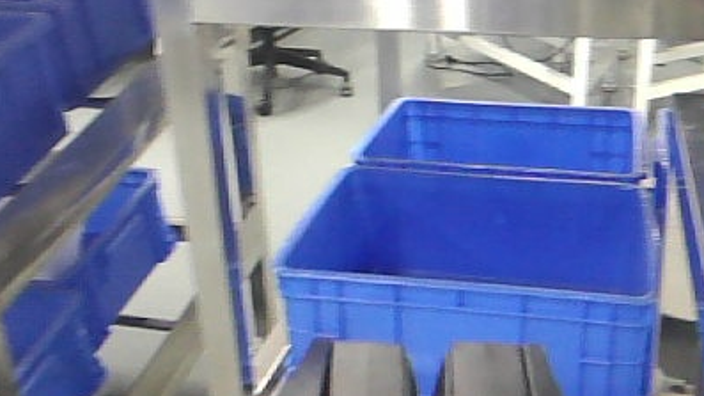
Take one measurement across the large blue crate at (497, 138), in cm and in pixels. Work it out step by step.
Real size ≈ 40.0 cm
Opposite edges: (370, 132), (643, 146)
Size in pixels = sqrt((643 - 370)^2 + (146 - 132)^2) = 273 px
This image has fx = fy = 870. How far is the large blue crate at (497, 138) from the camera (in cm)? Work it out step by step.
Depth = focal length * real size / size in pixels = 870 * 40.0 / 273 = 127.5 cm
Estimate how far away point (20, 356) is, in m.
1.195
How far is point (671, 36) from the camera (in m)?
0.699
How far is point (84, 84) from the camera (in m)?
1.207
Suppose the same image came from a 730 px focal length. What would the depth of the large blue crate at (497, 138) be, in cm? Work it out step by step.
Depth = focal length * real size / size in pixels = 730 * 40.0 / 273 = 107.0 cm
